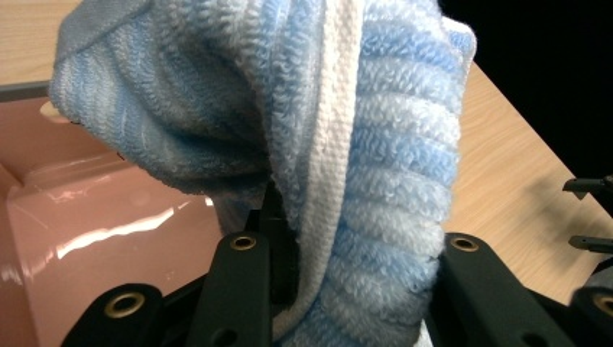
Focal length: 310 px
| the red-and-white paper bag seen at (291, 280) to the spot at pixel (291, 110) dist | not found |
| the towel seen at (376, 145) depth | 6.7 cm |
